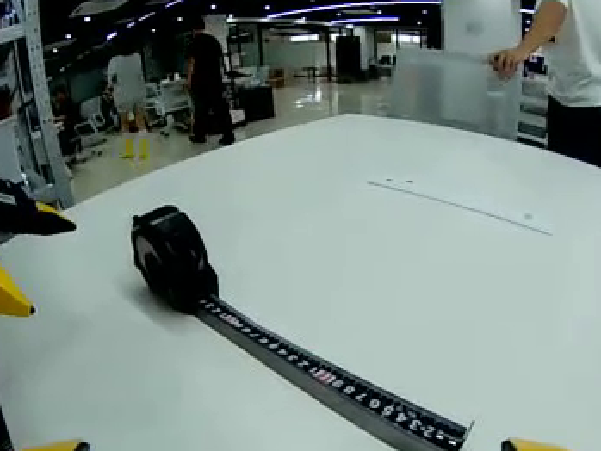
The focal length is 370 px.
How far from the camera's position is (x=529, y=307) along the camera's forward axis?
0.295 meters

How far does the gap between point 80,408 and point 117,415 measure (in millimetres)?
37

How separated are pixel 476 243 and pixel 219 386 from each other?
33.4cm

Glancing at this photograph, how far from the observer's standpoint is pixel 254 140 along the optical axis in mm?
928

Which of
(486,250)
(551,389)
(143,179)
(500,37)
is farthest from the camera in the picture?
(500,37)

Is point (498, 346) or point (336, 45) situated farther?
point (336, 45)

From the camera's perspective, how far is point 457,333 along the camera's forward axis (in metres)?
0.275

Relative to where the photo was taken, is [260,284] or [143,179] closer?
[260,284]

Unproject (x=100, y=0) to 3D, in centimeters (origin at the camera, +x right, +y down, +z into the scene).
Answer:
(-280.6, -337.5, 394.7)

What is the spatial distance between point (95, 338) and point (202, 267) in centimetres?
12.4

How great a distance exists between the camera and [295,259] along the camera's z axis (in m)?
0.393

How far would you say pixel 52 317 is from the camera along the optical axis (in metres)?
0.317

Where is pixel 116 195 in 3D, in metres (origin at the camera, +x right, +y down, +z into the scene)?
(-0.356, -0.068, 0.645)

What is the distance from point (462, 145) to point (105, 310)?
849mm

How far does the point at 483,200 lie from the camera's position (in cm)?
52.5

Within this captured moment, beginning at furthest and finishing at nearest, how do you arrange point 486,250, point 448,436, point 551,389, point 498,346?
point 486,250 > point 498,346 > point 551,389 > point 448,436

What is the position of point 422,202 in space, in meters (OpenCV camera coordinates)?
(0.181, -0.038, 0.520)

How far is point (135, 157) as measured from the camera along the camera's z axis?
3884 millimetres

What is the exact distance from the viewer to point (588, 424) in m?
0.172

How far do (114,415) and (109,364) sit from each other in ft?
0.190

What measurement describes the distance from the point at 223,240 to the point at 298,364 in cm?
23.2

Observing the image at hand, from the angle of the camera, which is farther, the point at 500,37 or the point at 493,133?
the point at 500,37

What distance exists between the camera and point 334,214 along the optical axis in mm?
491
